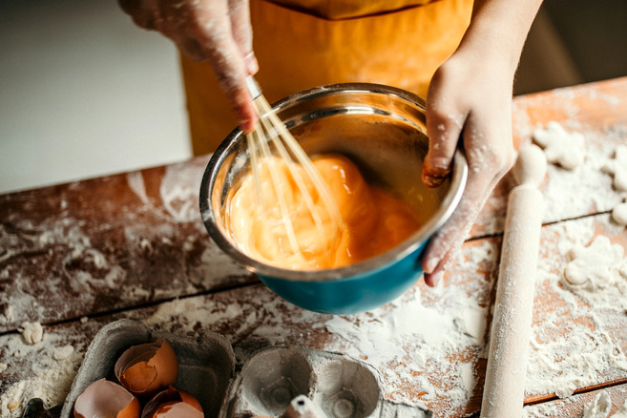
[request] point (408, 29) further from lens than the broken eggshell at pixel (147, 367)
(yes/no)
[reply] yes
[request] Depth of the whisk wire loop from the viewer? Measure in cm.
[reply] 54.9 centimeters
[request] In the actual world, the whisk wire loop at pixel (290, 160) is how far from the wooden rolling pin at pixel (514, 289)? Measure in cm.
[reply] 23.2 centimeters
[request] From where the camera is, is the wooden rolling pin the more distant one compared to point (94, 217)? (yes/no)
[reply] no
[request] How far is it from point (281, 39) over to the broken eggshell at pixel (147, 367)? Measure in cm.
[reply] 33.9 centimeters
